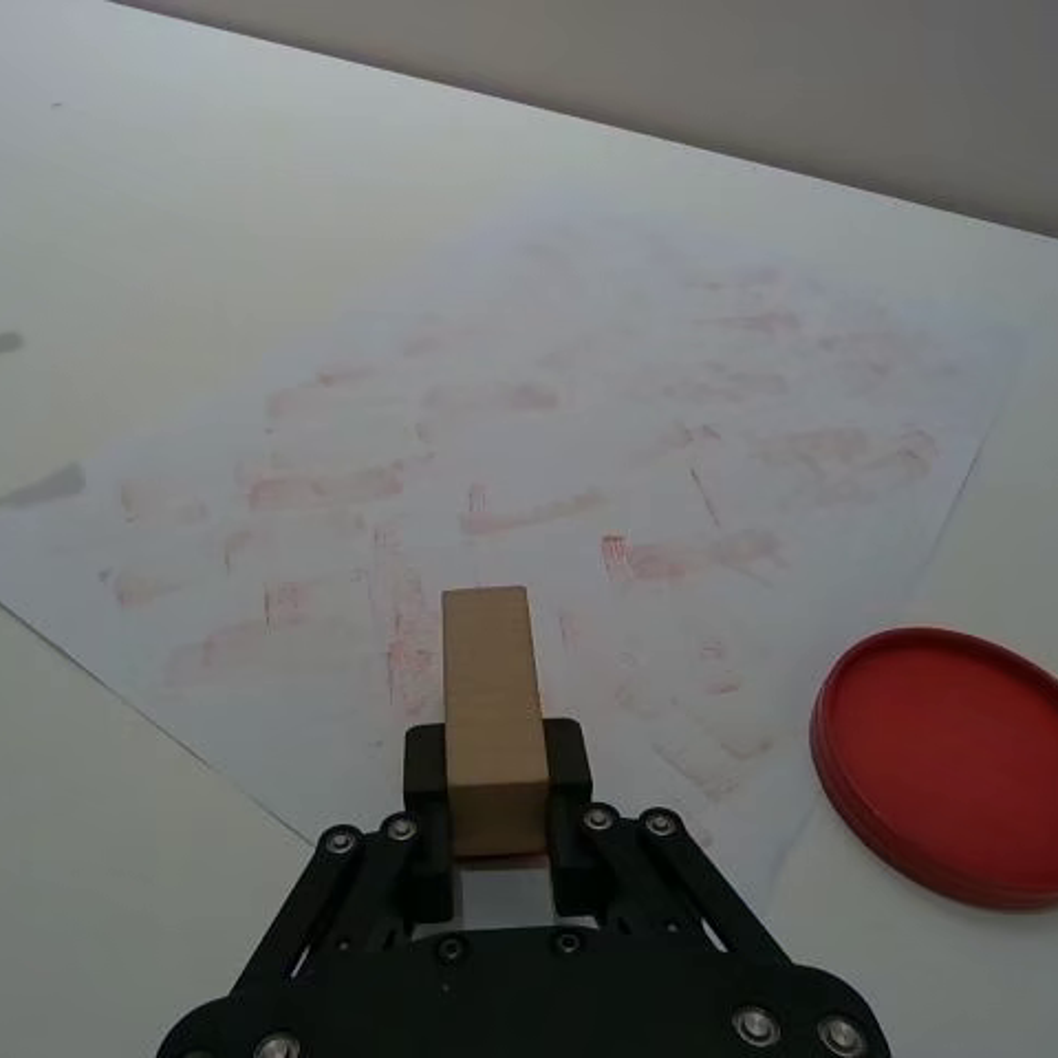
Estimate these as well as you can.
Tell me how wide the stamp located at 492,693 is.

around 1.8 cm

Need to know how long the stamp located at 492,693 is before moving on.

around 5.3 cm

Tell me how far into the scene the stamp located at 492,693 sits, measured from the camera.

around 16.9 cm

